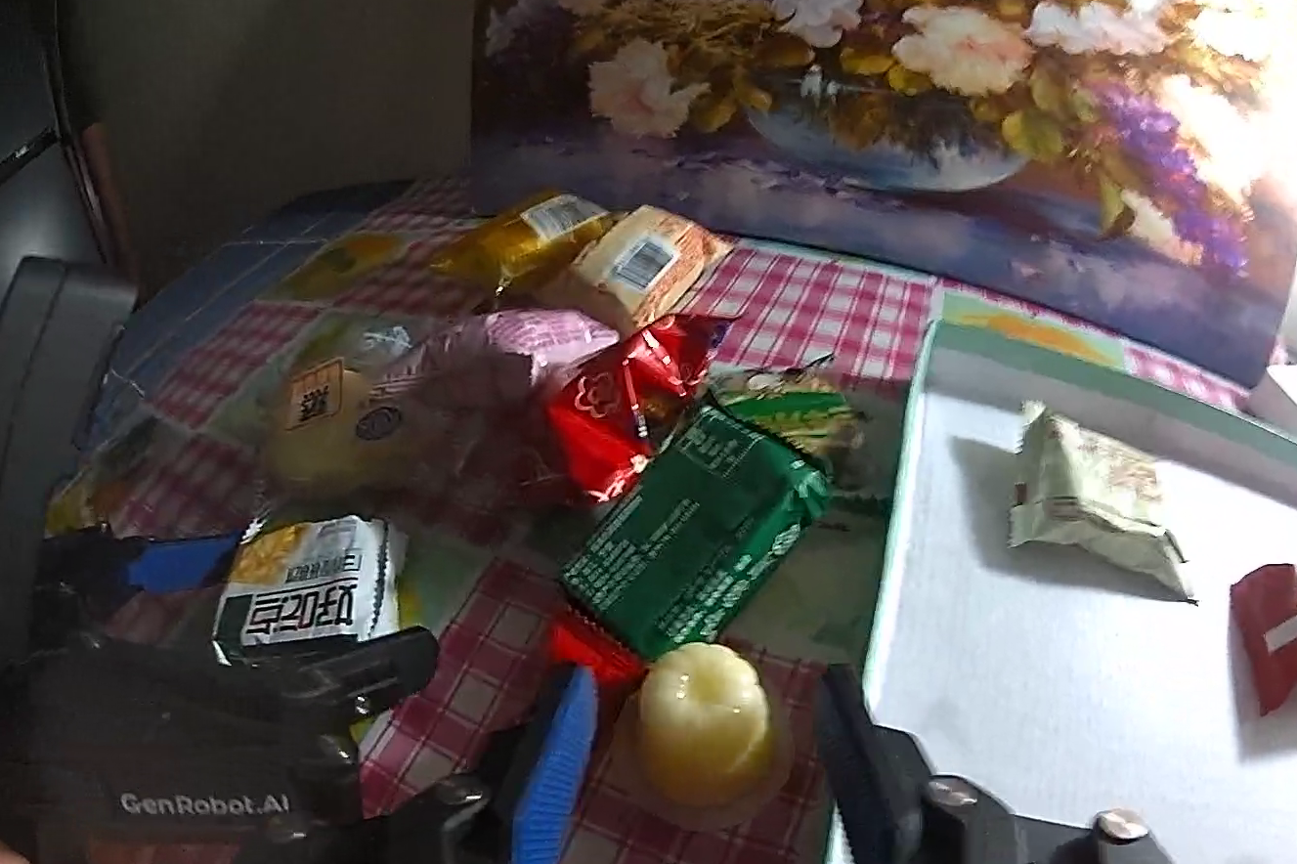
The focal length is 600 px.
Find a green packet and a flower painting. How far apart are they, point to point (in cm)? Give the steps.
Green packet: at (726, 496), depth ≈ 16.3 cm
Flower painting: at (1004, 60), depth ≈ 23.2 cm
Offset across the image ≈ 30.3 cm
Depth offset = 23.2 - 16.3 = 6.9 cm
Straight-line distance = √(offset across the image² + depth offset²) = √(30.3² + 6.9²) = 31.1 cm
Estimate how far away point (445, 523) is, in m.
0.211
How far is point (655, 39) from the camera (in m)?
0.300
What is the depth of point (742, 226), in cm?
35.4
